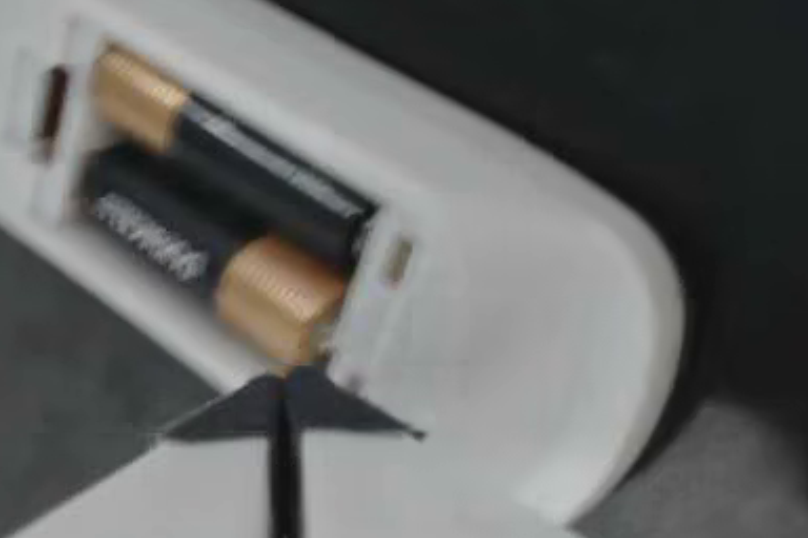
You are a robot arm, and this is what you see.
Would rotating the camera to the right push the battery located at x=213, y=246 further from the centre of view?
yes

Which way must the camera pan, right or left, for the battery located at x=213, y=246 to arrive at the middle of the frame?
left

